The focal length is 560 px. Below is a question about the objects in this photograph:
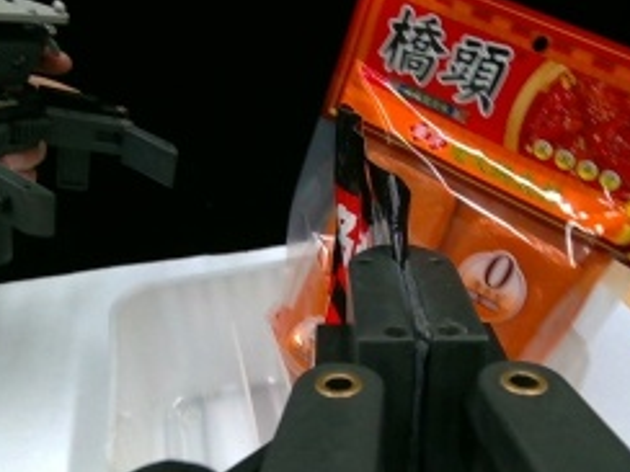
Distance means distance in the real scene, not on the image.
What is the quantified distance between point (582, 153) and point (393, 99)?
98 millimetres

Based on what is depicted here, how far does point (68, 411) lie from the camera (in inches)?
14.61

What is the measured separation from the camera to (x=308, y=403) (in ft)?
0.216

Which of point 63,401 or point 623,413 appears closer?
point 623,413

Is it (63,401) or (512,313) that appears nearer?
(512,313)

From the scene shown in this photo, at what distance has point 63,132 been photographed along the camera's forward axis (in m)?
0.338

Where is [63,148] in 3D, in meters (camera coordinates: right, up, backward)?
(-0.151, 0.053, -0.348)

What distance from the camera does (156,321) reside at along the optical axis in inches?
13.31

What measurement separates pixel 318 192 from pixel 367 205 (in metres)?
0.180

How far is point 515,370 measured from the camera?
7.2cm

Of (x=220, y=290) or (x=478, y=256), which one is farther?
(x=220, y=290)

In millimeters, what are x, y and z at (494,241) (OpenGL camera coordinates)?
(91, -3, -278)

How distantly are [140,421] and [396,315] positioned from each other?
27.2 centimetres

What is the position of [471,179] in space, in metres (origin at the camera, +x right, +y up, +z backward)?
(0.080, 0.029, -0.283)

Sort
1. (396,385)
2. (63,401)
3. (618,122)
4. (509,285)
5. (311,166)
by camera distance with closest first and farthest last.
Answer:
1. (396,385)
2. (618,122)
3. (509,285)
4. (311,166)
5. (63,401)

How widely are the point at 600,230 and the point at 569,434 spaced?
232 millimetres

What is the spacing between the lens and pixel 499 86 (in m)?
0.272

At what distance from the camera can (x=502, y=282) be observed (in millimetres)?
278

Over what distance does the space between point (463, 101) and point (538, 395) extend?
23.9 cm

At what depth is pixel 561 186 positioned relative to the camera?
0.884 ft

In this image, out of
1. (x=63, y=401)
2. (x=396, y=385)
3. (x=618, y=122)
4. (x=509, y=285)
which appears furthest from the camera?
(x=63, y=401)

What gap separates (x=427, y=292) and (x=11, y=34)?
31.5 centimetres

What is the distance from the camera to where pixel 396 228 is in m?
0.127
